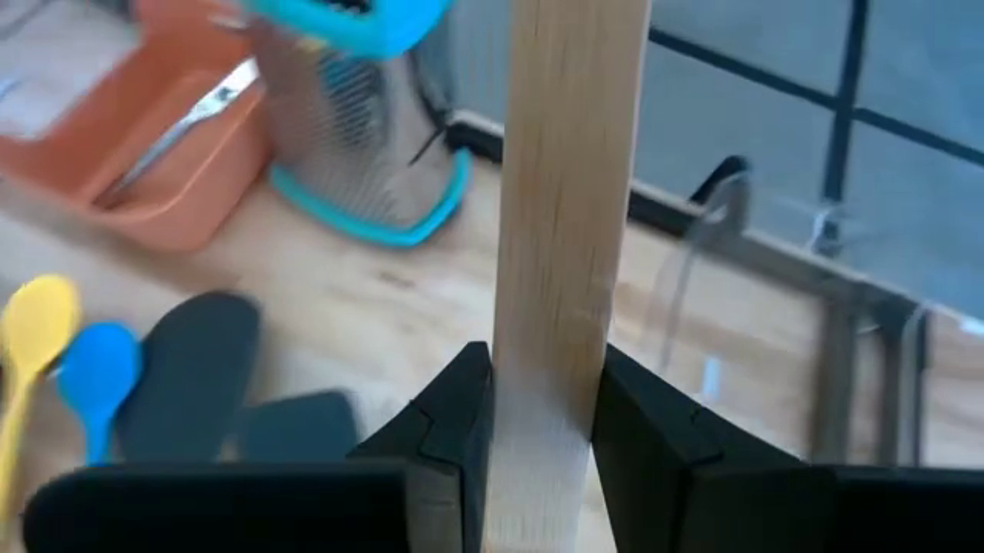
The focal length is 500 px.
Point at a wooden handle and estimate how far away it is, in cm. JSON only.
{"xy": [578, 37], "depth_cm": 7.6}
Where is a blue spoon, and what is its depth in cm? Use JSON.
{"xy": [97, 377], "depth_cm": 34.0}
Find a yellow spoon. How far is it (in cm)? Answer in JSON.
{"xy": [42, 312], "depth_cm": 33.9}
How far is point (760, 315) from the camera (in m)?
0.436
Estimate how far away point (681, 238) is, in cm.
45.7
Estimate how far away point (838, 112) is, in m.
1.796
